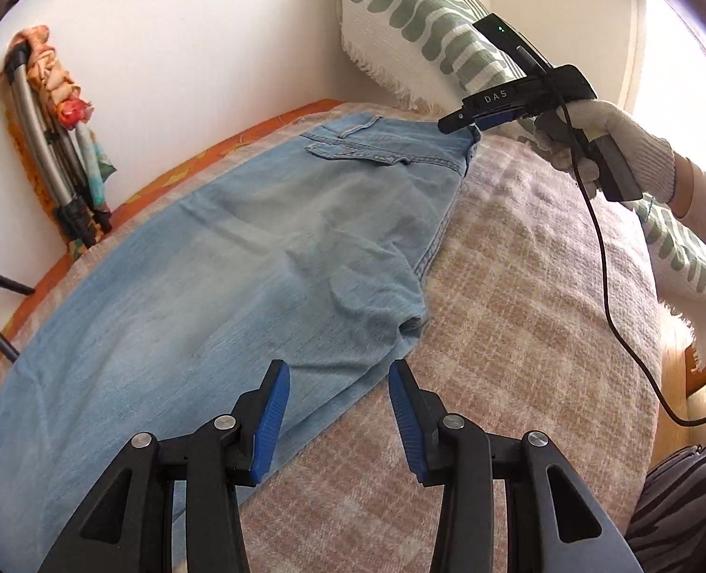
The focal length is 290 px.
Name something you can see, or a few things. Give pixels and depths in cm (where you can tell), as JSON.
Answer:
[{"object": "white knit glove", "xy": [628, 140]}, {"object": "colourful scarf", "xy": [62, 121]}, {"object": "light blue denim pants", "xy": [232, 243], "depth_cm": 19.4}, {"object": "black cable", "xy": [605, 286]}]

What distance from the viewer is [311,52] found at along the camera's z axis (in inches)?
15.77

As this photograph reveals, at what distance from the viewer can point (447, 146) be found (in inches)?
10.50

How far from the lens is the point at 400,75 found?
372 millimetres

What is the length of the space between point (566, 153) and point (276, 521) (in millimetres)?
315

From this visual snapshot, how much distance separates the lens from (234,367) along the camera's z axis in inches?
5.27

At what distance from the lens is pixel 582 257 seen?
0.19 metres

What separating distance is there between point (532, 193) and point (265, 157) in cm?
28.5

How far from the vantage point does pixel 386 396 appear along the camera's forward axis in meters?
0.13

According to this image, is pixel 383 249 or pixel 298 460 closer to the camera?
pixel 298 460

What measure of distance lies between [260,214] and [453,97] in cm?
36.6

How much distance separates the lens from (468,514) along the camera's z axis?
0.135ft

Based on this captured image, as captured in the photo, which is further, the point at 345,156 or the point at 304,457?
the point at 345,156

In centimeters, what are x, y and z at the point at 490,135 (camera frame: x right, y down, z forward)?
(20.8, -22.8, 35.7)

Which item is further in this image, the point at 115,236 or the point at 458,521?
the point at 115,236

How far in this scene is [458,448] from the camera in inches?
2.46

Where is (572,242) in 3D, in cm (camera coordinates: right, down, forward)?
(19.6, -4.0, 20.1)

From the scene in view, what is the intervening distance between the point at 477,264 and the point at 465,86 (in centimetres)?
34.0
